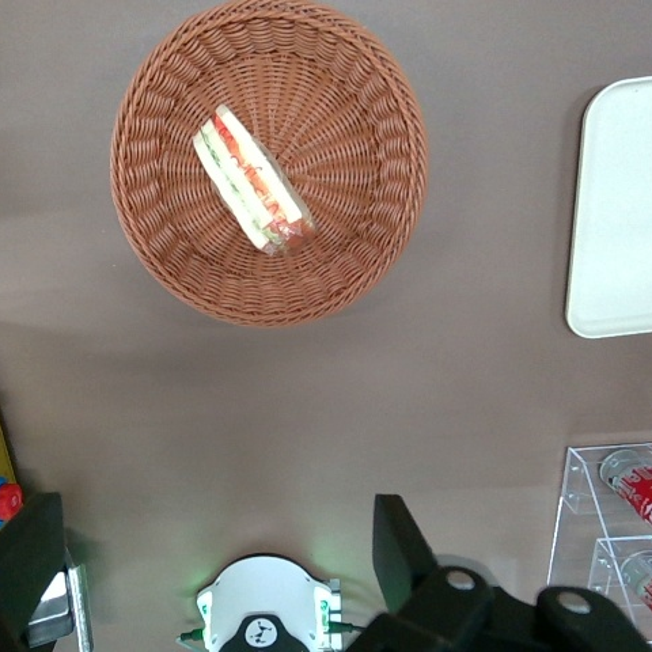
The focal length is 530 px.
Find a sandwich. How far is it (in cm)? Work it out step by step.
Position in the image: (251, 179)
Edges: (222, 198), (273, 163)
Apparent size = √((273 - 222)² + (198 - 163)²) = 62 px
True size ≈ 5.4 cm
Depth = focal length · true size / apparent size = 530 · 5.4 / 62 = 46.2 cm
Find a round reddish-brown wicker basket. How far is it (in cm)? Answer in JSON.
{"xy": [165, 204], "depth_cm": 53.7}
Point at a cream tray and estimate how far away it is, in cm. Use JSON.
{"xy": [639, 204], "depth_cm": 54.3}
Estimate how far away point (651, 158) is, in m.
0.527
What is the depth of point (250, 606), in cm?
64.7
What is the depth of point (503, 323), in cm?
59.4
